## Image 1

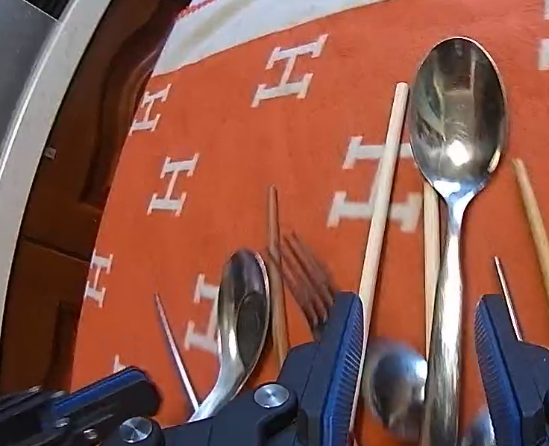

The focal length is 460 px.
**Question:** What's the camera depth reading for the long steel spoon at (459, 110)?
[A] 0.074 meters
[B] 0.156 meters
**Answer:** [B] 0.156 meters

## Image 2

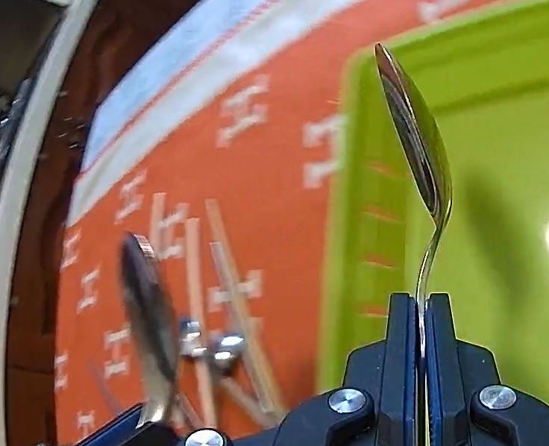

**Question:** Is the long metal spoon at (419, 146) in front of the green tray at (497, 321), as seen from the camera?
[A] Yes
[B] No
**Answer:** [A] Yes

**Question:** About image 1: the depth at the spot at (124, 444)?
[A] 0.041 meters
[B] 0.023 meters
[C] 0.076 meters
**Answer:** [C] 0.076 meters

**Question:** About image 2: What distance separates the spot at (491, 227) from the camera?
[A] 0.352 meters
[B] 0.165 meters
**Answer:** [B] 0.165 meters

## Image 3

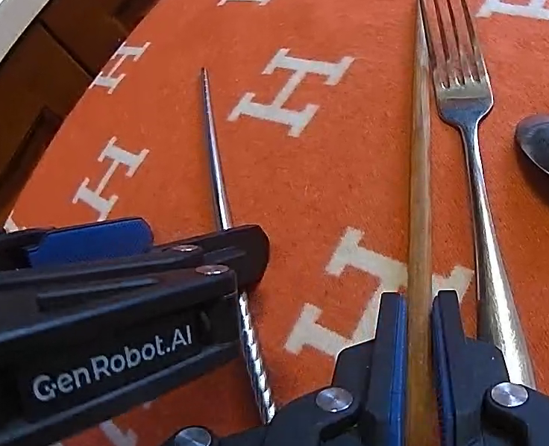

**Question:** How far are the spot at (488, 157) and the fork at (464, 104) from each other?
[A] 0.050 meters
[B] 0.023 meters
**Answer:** [B] 0.023 meters

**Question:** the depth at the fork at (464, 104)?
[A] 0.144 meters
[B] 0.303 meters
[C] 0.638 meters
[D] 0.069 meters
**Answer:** [A] 0.144 meters

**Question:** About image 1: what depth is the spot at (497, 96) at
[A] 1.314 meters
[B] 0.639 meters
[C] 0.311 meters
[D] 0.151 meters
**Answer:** [D] 0.151 meters

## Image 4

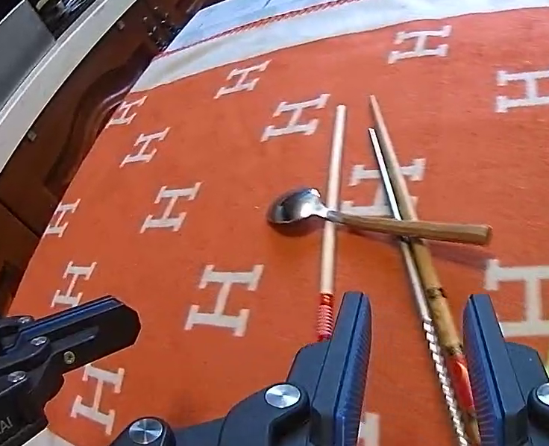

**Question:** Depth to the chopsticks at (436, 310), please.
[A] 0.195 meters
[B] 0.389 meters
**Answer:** [A] 0.195 meters

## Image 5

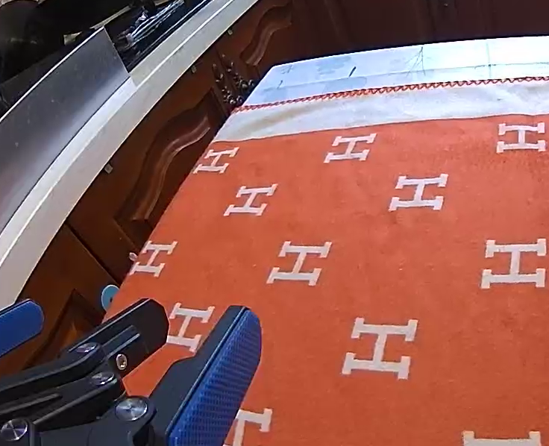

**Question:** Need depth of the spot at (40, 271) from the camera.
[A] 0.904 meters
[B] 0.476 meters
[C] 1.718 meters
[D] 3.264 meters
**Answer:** [B] 0.476 meters

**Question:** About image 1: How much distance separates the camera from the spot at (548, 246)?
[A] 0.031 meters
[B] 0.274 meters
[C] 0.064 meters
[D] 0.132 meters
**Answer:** [D] 0.132 meters

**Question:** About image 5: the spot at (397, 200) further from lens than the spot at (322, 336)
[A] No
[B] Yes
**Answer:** [B] Yes

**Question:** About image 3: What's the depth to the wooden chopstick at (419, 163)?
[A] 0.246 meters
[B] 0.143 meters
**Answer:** [B] 0.143 meters

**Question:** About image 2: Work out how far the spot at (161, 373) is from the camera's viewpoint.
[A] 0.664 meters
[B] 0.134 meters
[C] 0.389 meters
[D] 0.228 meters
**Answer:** [B] 0.134 meters

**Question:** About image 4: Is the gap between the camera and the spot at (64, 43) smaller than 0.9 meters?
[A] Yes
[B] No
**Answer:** [A] Yes

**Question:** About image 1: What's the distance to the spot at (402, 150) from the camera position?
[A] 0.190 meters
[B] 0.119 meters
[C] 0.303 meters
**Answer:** [A] 0.190 meters

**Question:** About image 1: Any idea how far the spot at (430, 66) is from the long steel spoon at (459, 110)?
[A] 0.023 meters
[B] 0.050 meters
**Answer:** [A] 0.023 meters

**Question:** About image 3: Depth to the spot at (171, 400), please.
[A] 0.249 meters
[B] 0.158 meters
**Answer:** [B] 0.158 meters

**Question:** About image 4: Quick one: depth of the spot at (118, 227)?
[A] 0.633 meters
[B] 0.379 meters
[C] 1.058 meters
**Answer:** [B] 0.379 meters

